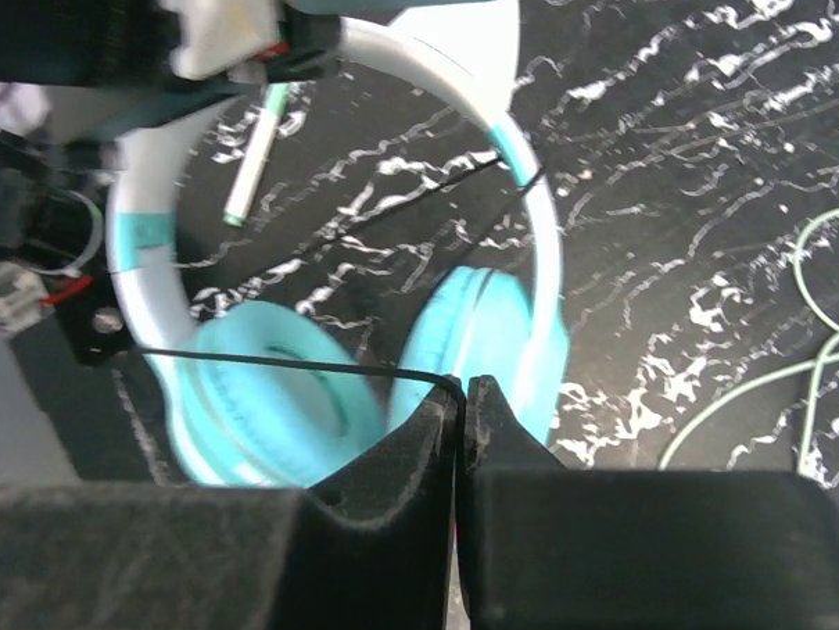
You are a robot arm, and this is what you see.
### If the gripper ignored the item closer to the image's bottom edge, which of the white cat ear near (470, 31) or the teal headphones near (271, 426) would it pick?
A: the teal headphones B: the white cat ear
B

### For the quickest grab of the teal headphones near (271, 426), should the gripper parked at the left or right edge of the picture be used?
A: right B: left
B

### If the white cat ear near (470, 31) were mistakenly moved to exactly where the teal headphones near (271, 426) is, would it shift to the left or right?
A: right B: left
B

